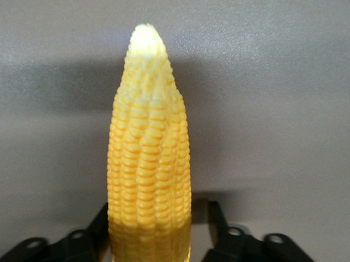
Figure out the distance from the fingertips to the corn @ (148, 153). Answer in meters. 0.081
